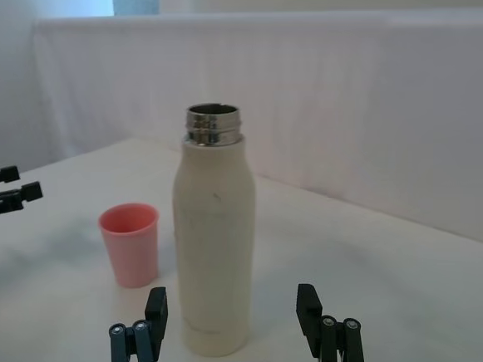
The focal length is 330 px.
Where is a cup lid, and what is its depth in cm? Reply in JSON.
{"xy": [130, 243], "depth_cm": 34.9}
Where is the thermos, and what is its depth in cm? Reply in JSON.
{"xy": [214, 243], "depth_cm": 25.1}
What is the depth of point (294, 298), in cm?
37.1
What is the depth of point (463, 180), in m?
0.448
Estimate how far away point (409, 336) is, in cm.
32.4
